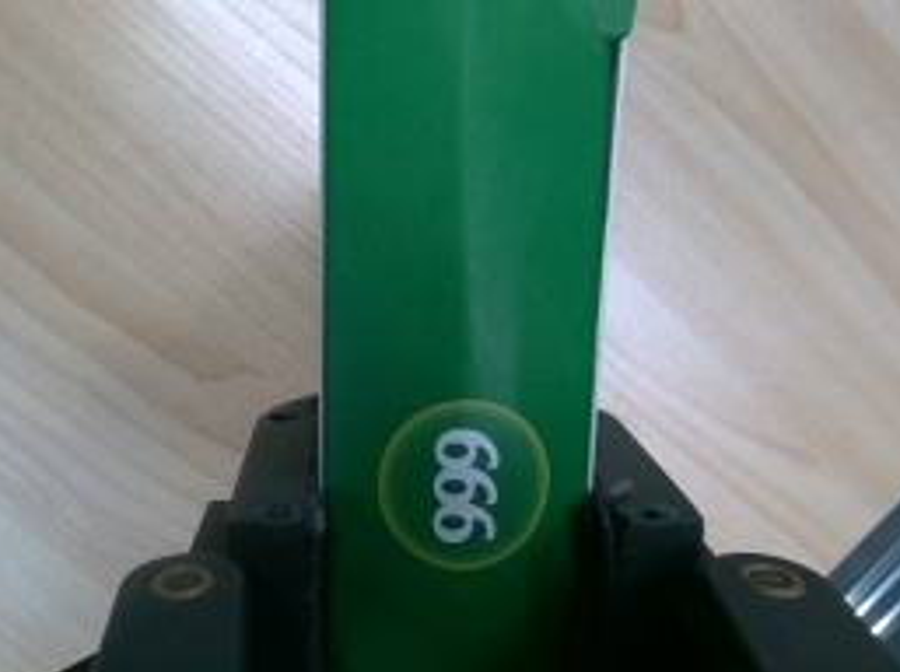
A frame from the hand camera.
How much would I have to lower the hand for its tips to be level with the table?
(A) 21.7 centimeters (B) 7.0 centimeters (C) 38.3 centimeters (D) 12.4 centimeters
D
